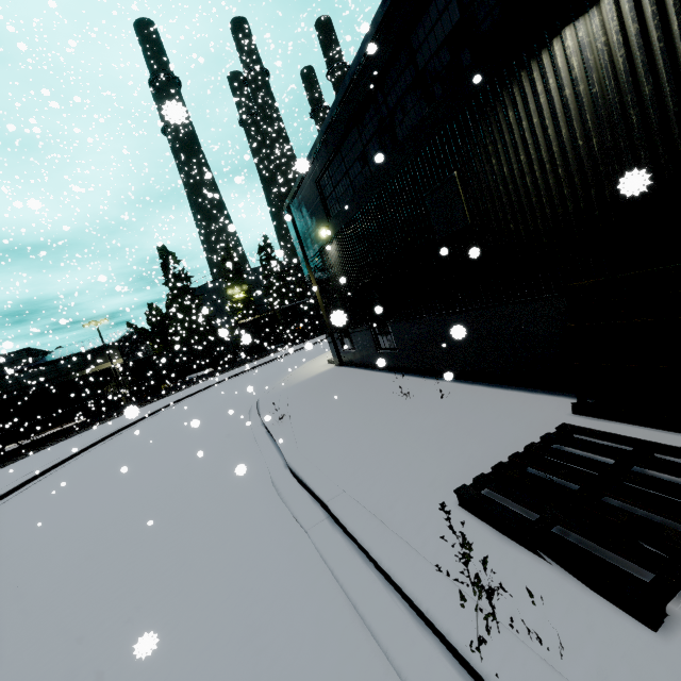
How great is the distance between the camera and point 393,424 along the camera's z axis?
7.15 m

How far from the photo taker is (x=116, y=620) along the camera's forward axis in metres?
4.44

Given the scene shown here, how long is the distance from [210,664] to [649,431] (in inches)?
219

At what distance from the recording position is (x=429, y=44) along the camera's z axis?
6.23 meters

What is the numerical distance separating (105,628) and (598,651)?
542cm

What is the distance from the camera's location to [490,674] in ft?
7.47

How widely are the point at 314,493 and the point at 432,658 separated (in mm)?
3020

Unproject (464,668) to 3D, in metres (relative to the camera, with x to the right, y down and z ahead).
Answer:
(0.92, 2.44, 2.54)

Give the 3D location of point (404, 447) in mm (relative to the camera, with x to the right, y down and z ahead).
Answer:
(1122, 1864, 5934)

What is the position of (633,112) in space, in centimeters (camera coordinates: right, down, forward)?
(338, -263, 392)

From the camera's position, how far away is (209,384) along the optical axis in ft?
94.0

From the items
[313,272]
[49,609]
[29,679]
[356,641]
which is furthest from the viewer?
[313,272]

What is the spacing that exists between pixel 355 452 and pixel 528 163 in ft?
18.3

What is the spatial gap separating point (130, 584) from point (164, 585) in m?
0.77

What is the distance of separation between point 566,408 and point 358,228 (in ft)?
24.7

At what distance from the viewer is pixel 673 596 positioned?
2307 millimetres

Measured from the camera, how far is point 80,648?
165 inches

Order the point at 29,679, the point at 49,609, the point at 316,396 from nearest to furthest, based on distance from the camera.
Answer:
the point at 29,679 → the point at 49,609 → the point at 316,396

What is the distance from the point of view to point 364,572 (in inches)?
148

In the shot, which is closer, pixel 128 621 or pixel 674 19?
pixel 674 19

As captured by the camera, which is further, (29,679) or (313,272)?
(313,272)

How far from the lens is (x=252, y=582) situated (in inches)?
169

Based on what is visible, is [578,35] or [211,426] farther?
[211,426]
